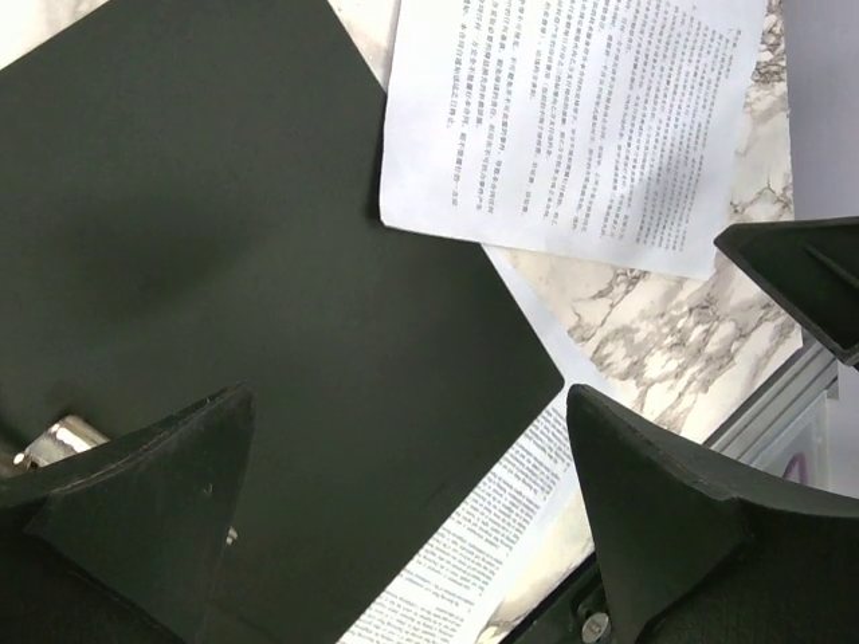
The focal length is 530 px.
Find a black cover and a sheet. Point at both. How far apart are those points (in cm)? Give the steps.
Black cover: pixel (195, 244), depth ≈ 22.6 cm
Sheet: pixel (556, 126), depth ≈ 31.3 cm
Difference in the image plane ≈ 19.5 cm
Depth difference = 31.3 - 22.6 = 8.7 cm
Total distance = √(difference in the image plane² + depth difference²) = √(19.5² + 8.7²) = 21.4 cm
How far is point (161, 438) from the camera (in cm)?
10.1
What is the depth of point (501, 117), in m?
0.292
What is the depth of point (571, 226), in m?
0.339
